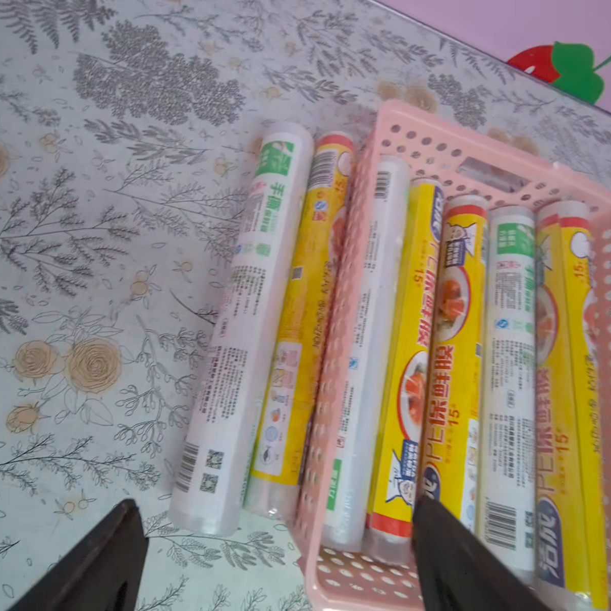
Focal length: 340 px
Q: With respect to the outer white roll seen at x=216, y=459, does a rightward slide of the gripper in the camera image move it toward it or away from it?
A. toward it
B. away from it
A: B
Q: If the gripper slid straight sideways into the outer white roll, which side of the outer white roll, as the camera sees it, would not take the hit, right or left?
A. left
B. right
A: A
